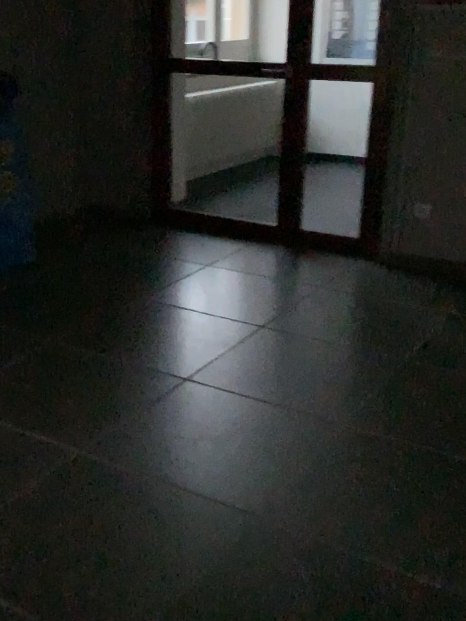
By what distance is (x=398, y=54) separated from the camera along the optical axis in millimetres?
4487

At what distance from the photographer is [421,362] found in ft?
11.4

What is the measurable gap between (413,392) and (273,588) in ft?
4.30

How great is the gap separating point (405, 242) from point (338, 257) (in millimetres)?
398

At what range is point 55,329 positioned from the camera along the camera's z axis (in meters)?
3.74

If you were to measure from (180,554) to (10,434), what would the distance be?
0.90 m

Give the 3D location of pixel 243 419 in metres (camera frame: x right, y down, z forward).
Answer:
(0.04, 0.40, 2.97)

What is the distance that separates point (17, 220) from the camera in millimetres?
4422

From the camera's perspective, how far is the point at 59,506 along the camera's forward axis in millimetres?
2450

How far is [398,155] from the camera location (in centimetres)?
466

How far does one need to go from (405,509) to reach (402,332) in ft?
4.70

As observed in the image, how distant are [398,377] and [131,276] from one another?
1.75 meters

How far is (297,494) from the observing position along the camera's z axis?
2.54 metres

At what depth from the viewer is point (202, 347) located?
3.58 m

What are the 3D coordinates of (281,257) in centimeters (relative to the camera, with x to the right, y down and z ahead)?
(29, -32, 482)

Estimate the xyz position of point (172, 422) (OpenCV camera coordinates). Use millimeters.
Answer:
(-222, 413, 2939)

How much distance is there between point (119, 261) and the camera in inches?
185
